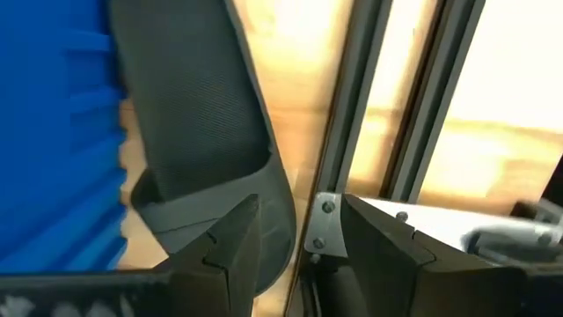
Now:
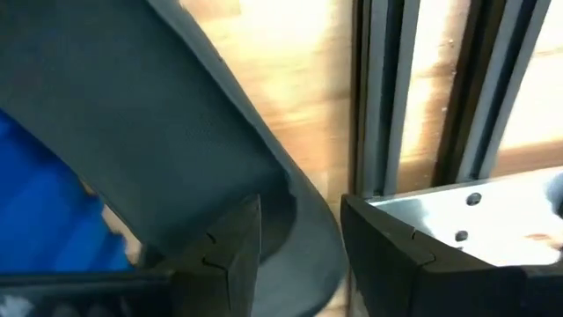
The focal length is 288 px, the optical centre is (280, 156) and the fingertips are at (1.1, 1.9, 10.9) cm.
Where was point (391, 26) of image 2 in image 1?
[359, 69]
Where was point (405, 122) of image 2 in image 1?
[358, 141]
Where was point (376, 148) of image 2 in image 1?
[336, 152]
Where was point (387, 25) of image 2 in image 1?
[357, 67]
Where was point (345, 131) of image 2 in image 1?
[318, 139]
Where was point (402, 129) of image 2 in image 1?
[355, 145]
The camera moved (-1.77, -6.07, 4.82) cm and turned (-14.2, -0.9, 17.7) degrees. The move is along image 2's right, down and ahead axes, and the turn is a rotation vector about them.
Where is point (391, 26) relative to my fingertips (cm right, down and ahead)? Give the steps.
Same point in image 1: (359, 69)
Lens distortion: small
Corrected for the turn = (359, 69) rotated by (14.2, 0.9, -17.7) degrees = (328, -41)
Disparity in y = -41 - 26 = -67 px
Pixels from centre = -41 - 156 = -197 px
Depth = (focal length · move down - pixels from centre · move ahead) / disparity = (288 · (-6.07) - (-197) · 4.82) / (-67) = (-1748.16 - (-949.54)) / (-67) = -798.62 / (-67) = 11.9 cm
Right of the camera = (x - centre x) · depth / focal length = (391 - 280) · 11.9 / 288 = 4.6 cm
Down from the camera = (y - centre y) · depth / focal length = (26 - 156) · 11.9 / 288 = -5.4 cm
Offset = (right, down, depth) - fingertips = (4.6, -5.4, 11.9) - (1.1, 1.9, 10.9) = (3.5, -7.3, 1.0) cm
Would the fingertips close on that exact spot? no
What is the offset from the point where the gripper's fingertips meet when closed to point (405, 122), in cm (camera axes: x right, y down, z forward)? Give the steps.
Same point in image 1: (358, 141)
Lens distortion: small
Corrected for the turn = (358, 141) rotated by (14.2, 0.9, -17.7) degrees = (347, 42)
Disparity in y = 42 - 122 = -80 px
Pixels from centre = 42 - 156 = -114 px
Depth = (focal length · move down - pixels from centre · move ahead) / disparity = (288 · (-6.07) - (-114) · 4.82) / (-80) = (-1748.16 - (-549.48)) / (-80) = -1198.68 / (-80) = 15.0 cm
Right of the camera = (x - centre x) · depth / focal length = (405 - 280) · 15.0 / 288 = 6.5 cm
Down from the camera = (y - centre y) · depth / focal length = (122 - 156) · 15.0 / 288 = -1.8 cm
Offset = (right, down, depth) - fingertips = (6.5, -1.8, 15.0) - (1.1, 1.9, 10.9) = (5.4, -3.7, 4.1) cm
Would the fingertips close on that exact spot? no
